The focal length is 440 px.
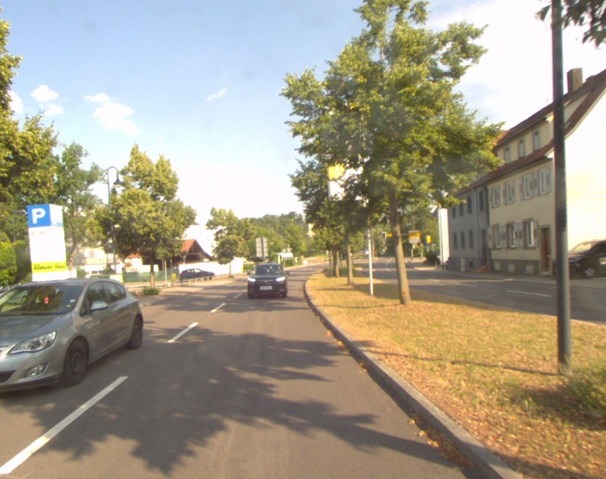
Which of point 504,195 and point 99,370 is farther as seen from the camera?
point 504,195

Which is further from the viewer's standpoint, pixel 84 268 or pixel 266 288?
pixel 84 268

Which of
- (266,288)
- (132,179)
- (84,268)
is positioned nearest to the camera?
(266,288)

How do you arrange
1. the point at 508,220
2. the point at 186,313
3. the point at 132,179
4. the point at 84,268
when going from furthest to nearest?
the point at 84,268
the point at 508,220
the point at 132,179
the point at 186,313

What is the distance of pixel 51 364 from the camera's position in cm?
503

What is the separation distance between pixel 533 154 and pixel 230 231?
92.9 ft

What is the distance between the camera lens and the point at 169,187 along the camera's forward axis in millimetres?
24940

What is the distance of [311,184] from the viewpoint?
25.5 m

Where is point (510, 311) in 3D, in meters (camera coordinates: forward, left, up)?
(13.21, -5.84, -2.11)

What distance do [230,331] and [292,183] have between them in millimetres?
15665

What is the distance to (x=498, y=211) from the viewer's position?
34.2 m

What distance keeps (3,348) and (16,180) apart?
7596 mm

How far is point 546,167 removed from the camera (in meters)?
27.1

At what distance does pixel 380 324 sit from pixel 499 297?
28.2 ft

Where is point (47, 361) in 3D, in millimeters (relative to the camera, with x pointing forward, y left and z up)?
(4950, 3176, -1501)

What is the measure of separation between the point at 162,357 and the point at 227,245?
3933cm

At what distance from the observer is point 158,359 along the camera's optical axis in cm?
779

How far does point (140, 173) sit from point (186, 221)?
3.80 metres

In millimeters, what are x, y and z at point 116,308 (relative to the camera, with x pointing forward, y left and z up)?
(7465, 3424, -1246)

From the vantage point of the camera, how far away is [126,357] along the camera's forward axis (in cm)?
795

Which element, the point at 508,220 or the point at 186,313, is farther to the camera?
the point at 508,220

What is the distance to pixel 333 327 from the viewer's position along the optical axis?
1055cm

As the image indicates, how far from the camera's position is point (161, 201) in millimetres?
23440
